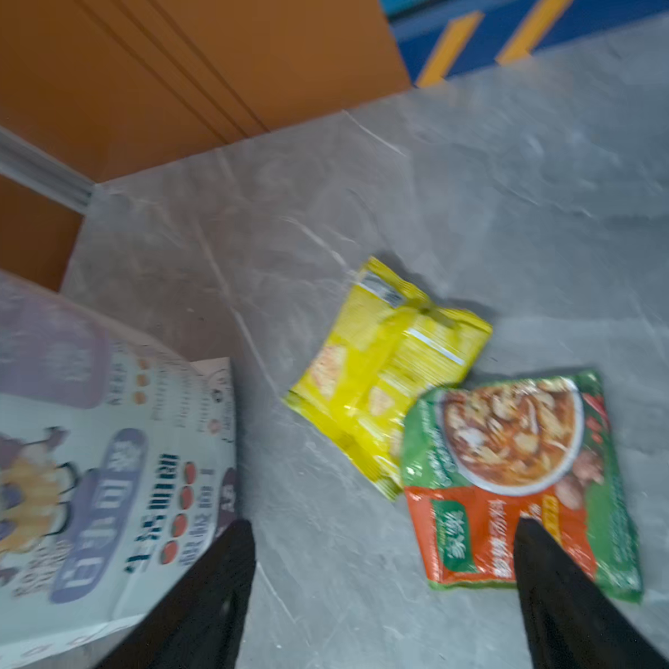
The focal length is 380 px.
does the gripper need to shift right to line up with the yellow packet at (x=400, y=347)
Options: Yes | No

Yes

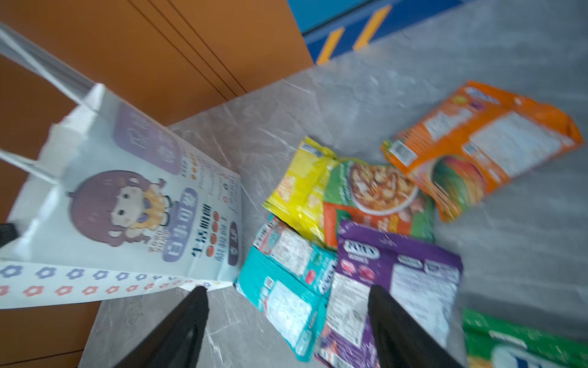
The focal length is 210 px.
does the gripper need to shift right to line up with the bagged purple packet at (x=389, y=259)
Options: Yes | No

Yes

